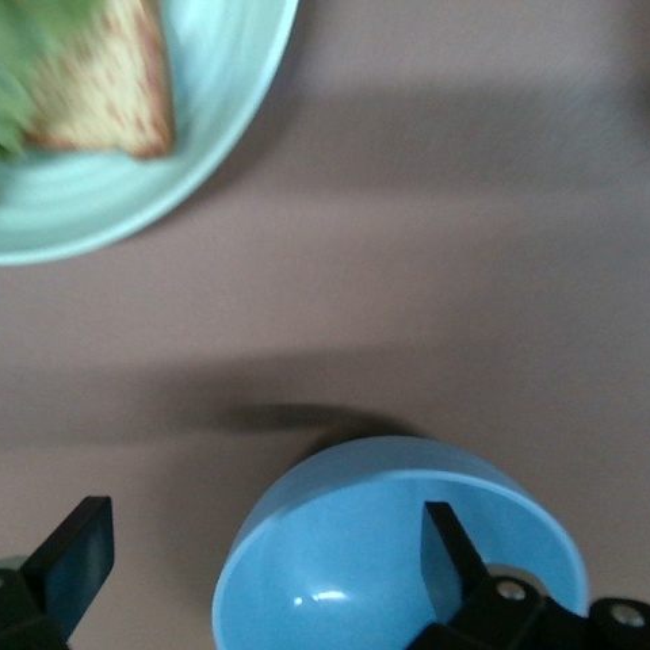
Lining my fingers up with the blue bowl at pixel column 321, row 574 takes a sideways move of 2.0 cm right.
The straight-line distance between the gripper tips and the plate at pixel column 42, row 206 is 12.9 cm.
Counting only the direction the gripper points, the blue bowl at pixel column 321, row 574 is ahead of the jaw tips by 7.7 cm.
